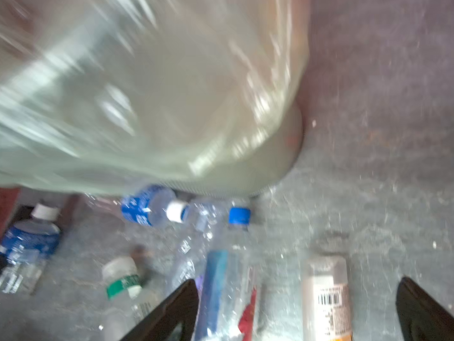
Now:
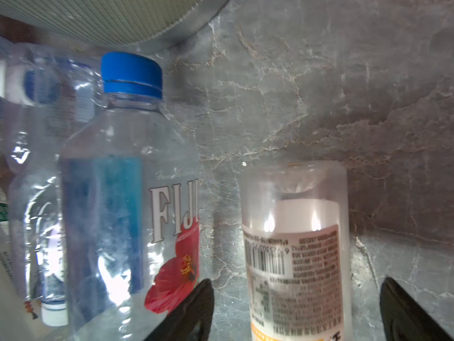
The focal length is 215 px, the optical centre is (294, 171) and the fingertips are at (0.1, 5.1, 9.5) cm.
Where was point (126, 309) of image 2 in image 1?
[231, 327]
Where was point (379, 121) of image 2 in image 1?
[346, 238]
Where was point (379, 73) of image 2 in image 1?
[344, 217]
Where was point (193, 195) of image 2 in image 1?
[257, 272]
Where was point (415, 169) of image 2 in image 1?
[363, 262]
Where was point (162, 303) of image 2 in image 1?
[243, 327]
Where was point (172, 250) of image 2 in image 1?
[250, 299]
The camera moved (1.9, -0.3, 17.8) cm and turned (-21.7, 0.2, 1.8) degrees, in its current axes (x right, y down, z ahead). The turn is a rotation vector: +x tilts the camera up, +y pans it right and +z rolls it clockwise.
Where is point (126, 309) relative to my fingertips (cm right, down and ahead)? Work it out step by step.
Same point in image 1: (231, 327)
Lens distortion: small
With the camera's turn undone = (231, 327) rotated by (21.7, -0.2, -1.8) degrees = (244, 227)
Shift in x = 244 - 126 = 118 px
Pixels from centre = 244 - 294 = -50 px
Depth = (focal length * move right - pixels from centre * move ahead) / shift = (215 * 1.9 - (-50) * 17.8) / 118 = (408.5 - (-890)) / 118 = 1298.5 / 118 = 11.0 cm
Right of the camera: about -8.6 cm
Down from the camera: about 6.6 cm
From the fingertips = (right, down, depth) - fingertips = (-8.6, 6.6, 11.0) - (0.1, 5.1, 9.5) = (-8.7, 1.5, 1.5) cm
Between the fingers? no
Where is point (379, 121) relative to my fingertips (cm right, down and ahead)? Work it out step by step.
Same point in image 1: (346, 238)
Lens distortion: small
With the camera's turn undone = (346, 238) rotated by (21.7, -0.2, -1.8) degrees = (344, 153)
Shift in x = 344 - 379 = -35 px
Pixels from centre = 344 - 294 = 50 px
Depth = (focal length * move right - pixels from centre * move ahead) / shift = (215 * 1.9 - 50 * 17.8) / (-35) = (408.5 - 890) / (-35) = -481.5 / (-35) = 13.8 cm
Right of the camera: about 5.5 cm
Down from the camera: about -3.0 cm
From the fingertips = (right, down, depth) - fingertips = (5.5, -3.0, 13.8) - (0.1, 5.1, 9.5) = (5.4, -8.1, 4.3) cm
Between the fingers? no
